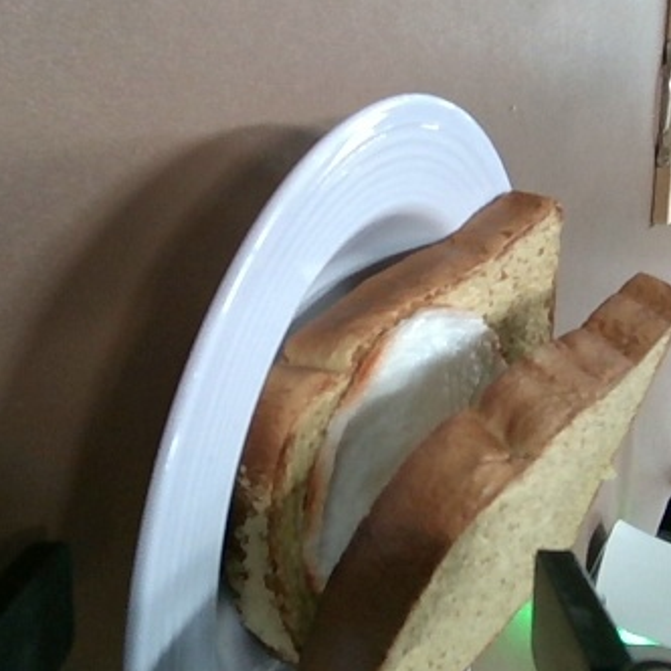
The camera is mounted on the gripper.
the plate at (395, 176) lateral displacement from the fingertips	0.021 meters right
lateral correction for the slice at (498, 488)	0.040 meters right
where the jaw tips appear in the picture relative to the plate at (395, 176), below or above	below
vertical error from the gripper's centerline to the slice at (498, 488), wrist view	0.024 meters up
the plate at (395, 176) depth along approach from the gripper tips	0.041 meters
